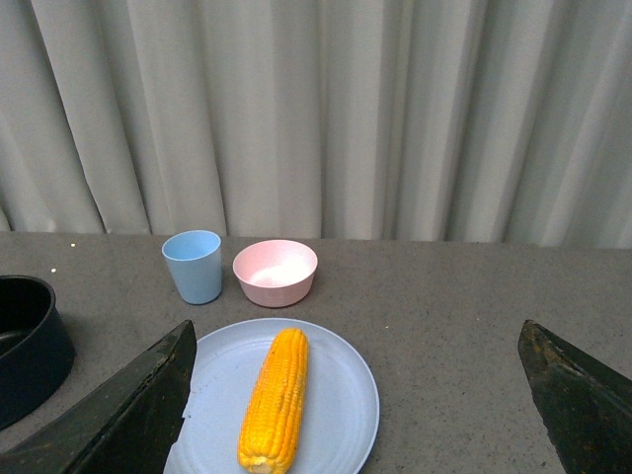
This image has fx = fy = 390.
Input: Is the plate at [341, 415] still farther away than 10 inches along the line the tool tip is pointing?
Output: no
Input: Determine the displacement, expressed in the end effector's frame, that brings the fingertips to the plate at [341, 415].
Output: right by 0.6 inches, then down by 10.7 inches, then forward by 6.8 inches
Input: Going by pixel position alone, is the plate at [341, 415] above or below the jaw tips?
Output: below
